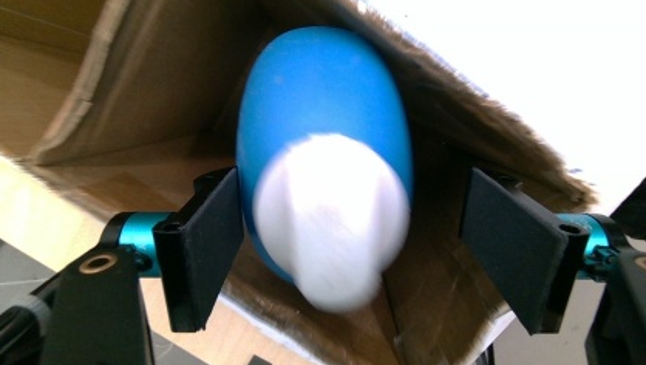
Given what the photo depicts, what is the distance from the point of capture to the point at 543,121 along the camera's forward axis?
0.24 metres

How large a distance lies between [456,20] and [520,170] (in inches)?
6.45

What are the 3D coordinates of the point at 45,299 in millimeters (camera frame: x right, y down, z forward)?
(-51, 22, 62)

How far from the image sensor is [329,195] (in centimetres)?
9.0

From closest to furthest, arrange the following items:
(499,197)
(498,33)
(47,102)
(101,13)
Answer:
(499,197) < (47,102) < (101,13) < (498,33)

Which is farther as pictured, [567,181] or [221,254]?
[567,181]

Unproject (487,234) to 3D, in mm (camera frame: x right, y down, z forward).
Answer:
(45, 14, 91)

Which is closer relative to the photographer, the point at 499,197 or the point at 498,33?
the point at 499,197

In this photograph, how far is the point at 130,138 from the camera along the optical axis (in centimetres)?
14.3

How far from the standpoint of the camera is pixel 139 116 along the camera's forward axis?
0.14m

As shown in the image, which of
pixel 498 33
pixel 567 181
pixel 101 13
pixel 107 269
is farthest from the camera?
pixel 498 33

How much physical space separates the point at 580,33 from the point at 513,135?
201mm

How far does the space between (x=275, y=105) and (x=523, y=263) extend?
81 mm

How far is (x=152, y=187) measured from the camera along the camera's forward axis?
0.13m

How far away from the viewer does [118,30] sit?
97 millimetres

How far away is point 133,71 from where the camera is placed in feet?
0.39

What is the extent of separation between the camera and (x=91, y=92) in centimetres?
10.0

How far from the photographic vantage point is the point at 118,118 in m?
0.12

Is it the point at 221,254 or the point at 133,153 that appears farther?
the point at 133,153

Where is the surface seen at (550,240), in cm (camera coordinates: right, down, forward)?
(4.6, 1.2, 6.8)

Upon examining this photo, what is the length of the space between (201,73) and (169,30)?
0.05 metres

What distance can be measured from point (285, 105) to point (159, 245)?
5.7cm

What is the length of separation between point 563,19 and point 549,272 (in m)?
0.24
